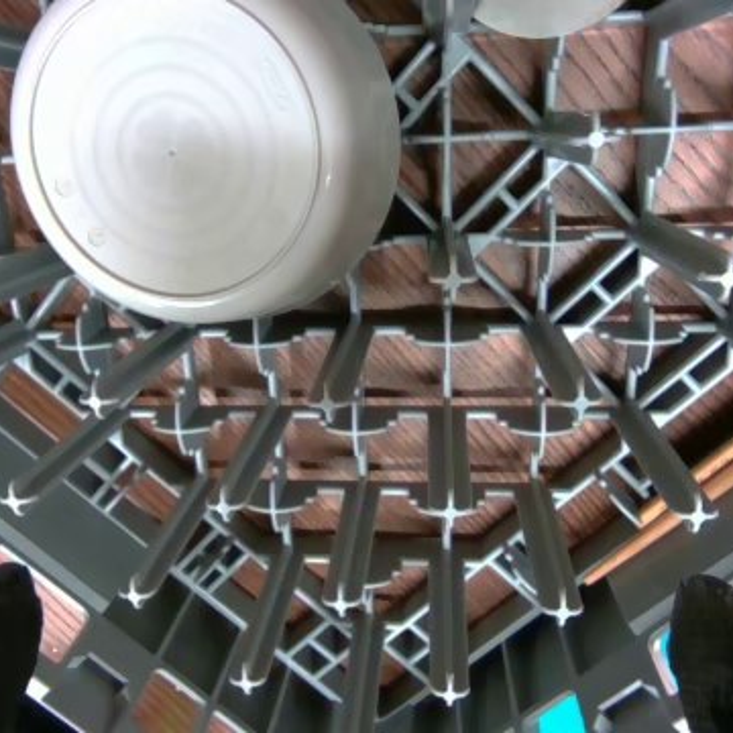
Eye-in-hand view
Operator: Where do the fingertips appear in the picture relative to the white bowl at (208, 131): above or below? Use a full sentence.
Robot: In the picture, the fingertips are below the white bowl at (208, 131).
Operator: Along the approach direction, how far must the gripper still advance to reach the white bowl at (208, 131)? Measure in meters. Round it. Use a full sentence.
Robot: The along-axis distance from the fingertips to the white bowl at (208, 131) works out to 0.11 meters.
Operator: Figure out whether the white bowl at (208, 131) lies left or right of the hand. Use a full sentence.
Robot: With the gripper as reference, the white bowl at (208, 131) sits to the left.
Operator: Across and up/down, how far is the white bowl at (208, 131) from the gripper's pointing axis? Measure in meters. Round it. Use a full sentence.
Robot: In the gripper frame, pointing the fingers straight at the white bowl at (208, 131) calls for a shift of 0.04 meters left and 0.05 meters up.
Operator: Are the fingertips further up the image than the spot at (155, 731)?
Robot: Yes.
